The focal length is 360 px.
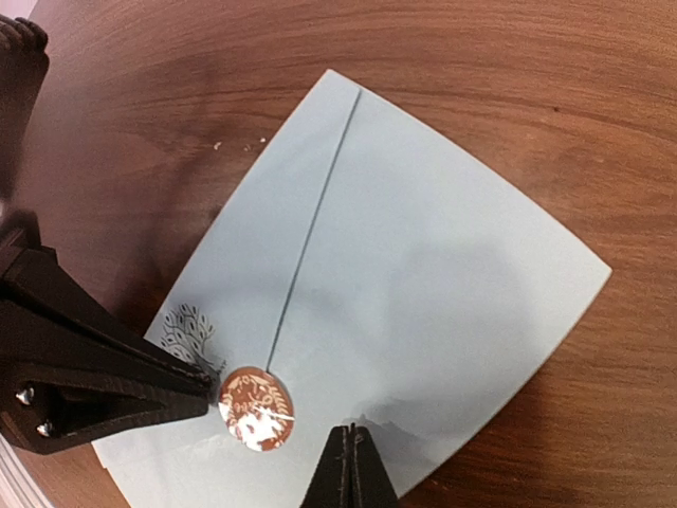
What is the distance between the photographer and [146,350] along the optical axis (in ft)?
0.325

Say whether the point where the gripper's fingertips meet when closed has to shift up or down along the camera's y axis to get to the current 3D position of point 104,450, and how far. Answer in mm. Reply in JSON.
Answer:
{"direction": "down", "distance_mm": 52}

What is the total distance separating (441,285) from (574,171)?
51 mm

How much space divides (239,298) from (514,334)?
8.7 cm

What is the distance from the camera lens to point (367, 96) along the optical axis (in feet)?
0.363

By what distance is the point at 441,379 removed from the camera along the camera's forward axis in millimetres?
92

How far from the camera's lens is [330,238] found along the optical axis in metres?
0.109

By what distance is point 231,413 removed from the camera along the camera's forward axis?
11.4 cm

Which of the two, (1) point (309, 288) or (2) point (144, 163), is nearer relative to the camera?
(1) point (309, 288)

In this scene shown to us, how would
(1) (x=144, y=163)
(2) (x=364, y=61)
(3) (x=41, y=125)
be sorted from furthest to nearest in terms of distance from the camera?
(3) (x=41, y=125), (1) (x=144, y=163), (2) (x=364, y=61)

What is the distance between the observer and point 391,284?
0.330 feet

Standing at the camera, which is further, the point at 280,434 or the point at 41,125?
the point at 41,125

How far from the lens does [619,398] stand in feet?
0.241

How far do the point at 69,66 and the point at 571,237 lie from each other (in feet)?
1.188

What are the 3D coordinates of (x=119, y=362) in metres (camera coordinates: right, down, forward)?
(-0.067, 0.033, 0.090)

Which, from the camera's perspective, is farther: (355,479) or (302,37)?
(302,37)

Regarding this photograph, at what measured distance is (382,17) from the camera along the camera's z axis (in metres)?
0.113

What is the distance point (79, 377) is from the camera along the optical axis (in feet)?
0.261

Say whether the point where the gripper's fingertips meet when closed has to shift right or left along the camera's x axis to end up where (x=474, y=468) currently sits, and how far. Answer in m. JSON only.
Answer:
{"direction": "right", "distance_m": 0.036}

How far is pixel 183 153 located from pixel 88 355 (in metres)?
0.091

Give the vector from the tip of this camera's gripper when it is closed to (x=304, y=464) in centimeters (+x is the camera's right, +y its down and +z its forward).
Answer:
(-1.5, 1.5, 1.1)

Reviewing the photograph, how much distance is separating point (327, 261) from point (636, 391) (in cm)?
10.1

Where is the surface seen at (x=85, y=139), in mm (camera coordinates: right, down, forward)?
(-163, -71, 178)

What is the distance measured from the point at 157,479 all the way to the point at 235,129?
15.8 centimetres

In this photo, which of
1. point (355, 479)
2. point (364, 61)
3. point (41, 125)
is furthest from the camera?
point (41, 125)

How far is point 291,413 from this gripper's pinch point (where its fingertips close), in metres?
0.023

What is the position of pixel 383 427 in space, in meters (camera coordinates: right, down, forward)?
(0.012, 0.051, 0.096)
